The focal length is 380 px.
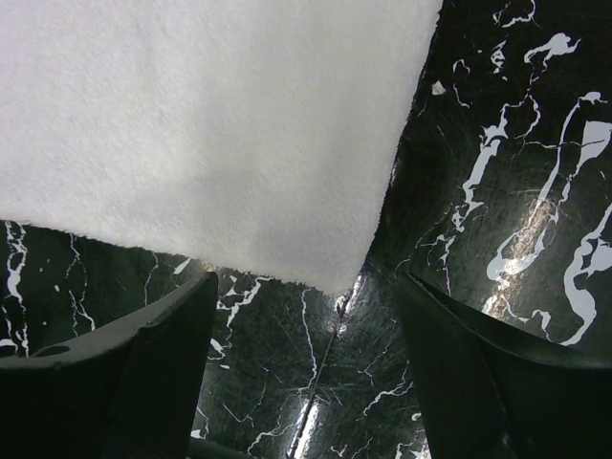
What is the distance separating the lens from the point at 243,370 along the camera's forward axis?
240 millimetres

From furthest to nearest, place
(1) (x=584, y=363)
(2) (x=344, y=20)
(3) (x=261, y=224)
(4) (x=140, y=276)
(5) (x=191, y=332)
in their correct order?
(4) (x=140, y=276)
(3) (x=261, y=224)
(2) (x=344, y=20)
(5) (x=191, y=332)
(1) (x=584, y=363)

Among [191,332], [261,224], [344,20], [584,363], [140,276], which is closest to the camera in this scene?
[584,363]

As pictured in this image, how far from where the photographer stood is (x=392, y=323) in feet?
0.717

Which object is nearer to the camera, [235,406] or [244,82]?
[244,82]

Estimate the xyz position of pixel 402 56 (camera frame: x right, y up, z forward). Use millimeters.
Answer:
(39, 75, 157)

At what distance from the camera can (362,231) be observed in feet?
0.598

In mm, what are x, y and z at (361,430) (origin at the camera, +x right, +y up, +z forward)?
(34, -127, 241)

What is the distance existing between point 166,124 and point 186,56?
3.2cm

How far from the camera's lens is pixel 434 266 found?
20.7 cm

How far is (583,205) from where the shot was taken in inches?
7.44

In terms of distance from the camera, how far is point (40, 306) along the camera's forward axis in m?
0.247

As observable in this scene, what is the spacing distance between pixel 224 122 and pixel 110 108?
5.7 centimetres

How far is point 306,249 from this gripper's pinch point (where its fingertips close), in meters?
0.036

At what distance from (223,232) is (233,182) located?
0.081 ft

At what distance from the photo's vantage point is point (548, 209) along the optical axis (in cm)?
19.2

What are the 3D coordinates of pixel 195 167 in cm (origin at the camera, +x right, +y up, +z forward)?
(-5.5, 3.2, 17.9)

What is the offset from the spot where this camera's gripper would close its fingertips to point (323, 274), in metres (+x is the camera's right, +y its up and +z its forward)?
(0.009, -0.001, 0.038)

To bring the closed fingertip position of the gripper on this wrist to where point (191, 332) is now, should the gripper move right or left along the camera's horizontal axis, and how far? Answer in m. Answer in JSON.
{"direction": "left", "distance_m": 0.036}

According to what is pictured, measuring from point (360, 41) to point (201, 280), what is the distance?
118 mm

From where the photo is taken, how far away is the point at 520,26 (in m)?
0.172

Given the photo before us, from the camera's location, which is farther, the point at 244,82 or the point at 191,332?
the point at 244,82

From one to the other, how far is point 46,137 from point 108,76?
45 mm

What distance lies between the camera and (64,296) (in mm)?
242

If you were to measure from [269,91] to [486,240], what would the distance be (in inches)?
5.33

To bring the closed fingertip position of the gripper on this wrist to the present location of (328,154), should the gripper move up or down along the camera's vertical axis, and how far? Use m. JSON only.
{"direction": "up", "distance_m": 0.055}

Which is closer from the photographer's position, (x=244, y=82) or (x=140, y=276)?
(x=244, y=82)
